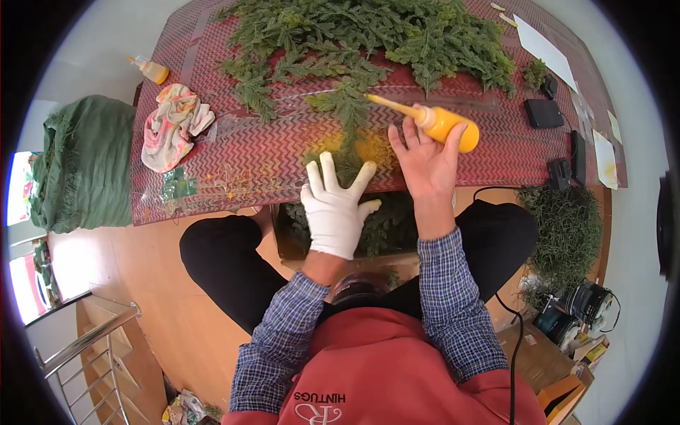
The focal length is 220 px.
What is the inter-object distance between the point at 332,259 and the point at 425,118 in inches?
9.32

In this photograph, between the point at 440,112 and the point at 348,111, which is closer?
the point at 440,112

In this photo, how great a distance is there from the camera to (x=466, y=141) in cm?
27.4

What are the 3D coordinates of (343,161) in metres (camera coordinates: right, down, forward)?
(0.001, -0.109, 0.360)

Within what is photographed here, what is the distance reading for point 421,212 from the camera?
11.54 inches

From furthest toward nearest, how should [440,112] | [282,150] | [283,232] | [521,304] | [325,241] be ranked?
[521,304] > [283,232] > [282,150] > [325,241] > [440,112]

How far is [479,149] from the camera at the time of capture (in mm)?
366

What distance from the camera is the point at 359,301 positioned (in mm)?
557

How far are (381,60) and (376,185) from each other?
271 millimetres

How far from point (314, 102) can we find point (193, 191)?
32.3cm

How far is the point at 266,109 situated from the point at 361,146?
0.196 m

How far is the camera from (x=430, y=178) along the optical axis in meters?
0.278

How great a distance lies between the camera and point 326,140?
37.5 cm

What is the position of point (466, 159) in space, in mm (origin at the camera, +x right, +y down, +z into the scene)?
(246, -132, 369)

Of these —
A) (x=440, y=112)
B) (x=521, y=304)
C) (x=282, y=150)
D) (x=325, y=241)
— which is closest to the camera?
(x=440, y=112)

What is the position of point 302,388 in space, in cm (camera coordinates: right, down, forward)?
(-4.8, 19.7, 20.5)

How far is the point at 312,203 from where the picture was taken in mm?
346

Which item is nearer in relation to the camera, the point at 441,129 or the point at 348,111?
the point at 441,129

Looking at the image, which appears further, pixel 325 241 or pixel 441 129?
pixel 325 241

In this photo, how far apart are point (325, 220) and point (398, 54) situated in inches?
13.14

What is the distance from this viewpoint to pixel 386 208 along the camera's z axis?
1.795 feet

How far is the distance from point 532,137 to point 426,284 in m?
0.467

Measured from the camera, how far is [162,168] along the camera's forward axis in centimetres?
39.1
